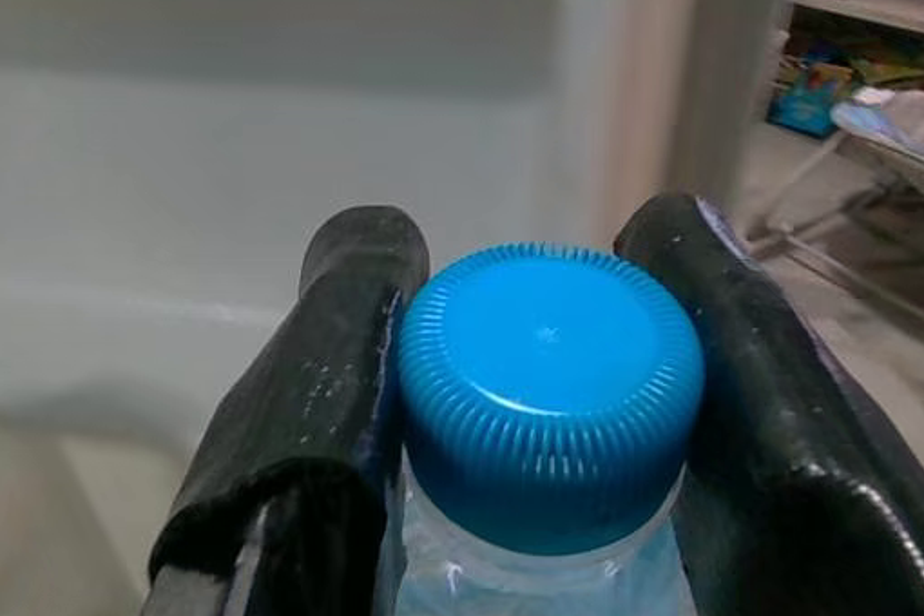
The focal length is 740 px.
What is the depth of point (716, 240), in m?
0.085
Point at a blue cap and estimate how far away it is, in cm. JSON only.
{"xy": [553, 366], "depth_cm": 6.7}
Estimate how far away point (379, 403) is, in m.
0.063
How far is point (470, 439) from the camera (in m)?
0.064
